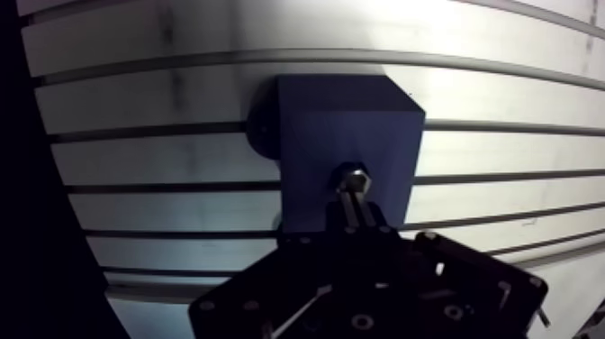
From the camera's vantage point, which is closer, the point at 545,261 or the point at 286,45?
the point at 286,45

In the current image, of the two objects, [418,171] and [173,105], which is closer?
[173,105]

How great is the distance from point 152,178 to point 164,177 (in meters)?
0.010

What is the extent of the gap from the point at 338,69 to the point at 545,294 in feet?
0.593

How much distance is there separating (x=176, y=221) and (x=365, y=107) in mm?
191

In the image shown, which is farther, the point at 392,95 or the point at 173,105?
the point at 173,105

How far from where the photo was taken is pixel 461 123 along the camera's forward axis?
9.88 inches

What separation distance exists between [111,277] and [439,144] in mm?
343

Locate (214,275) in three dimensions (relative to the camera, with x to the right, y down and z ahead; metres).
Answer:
(-0.072, 0.099, 0.320)

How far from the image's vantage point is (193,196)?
270mm

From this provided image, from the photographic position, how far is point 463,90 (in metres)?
0.230

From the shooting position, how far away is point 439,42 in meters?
0.211

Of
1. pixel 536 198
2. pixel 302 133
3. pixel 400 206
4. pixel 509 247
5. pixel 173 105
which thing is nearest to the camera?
pixel 302 133

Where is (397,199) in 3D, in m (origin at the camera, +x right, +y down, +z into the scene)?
(0.062, 0.015, 0.192)

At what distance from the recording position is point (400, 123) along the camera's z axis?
16.8 cm

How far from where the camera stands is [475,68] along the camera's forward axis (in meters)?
0.226

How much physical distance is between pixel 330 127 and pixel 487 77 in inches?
5.93

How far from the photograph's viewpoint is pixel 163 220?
0.281 meters

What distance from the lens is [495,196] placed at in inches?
11.22

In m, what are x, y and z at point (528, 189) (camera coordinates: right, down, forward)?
(0.237, 0.017, 0.283)

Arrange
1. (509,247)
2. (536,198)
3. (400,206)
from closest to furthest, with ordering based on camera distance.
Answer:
(400,206), (536,198), (509,247)

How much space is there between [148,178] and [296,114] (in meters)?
0.152

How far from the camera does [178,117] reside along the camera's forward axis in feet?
0.767
